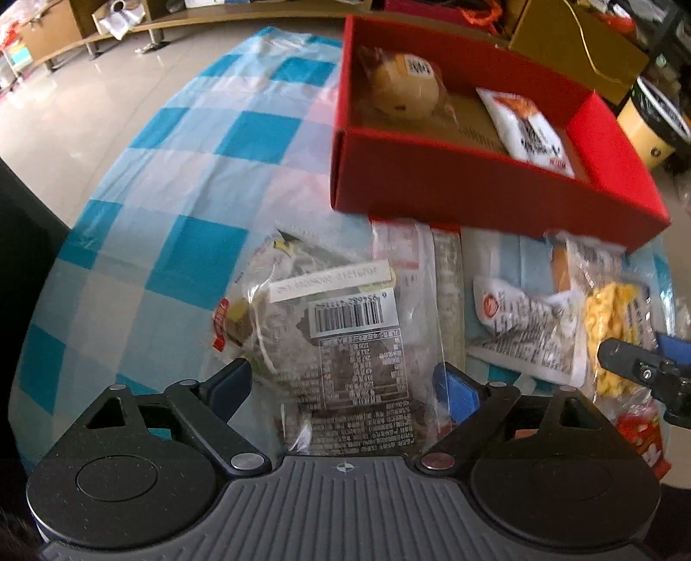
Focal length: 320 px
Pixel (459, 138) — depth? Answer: 24.2 centimetres.
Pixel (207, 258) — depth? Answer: 18.7 centimetres.
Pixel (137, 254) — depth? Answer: 18.4 centimetres.
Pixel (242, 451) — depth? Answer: 6.3 centimetres.
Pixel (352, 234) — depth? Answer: 20.0 centimetres.
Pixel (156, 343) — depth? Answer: 16.7 centimetres.
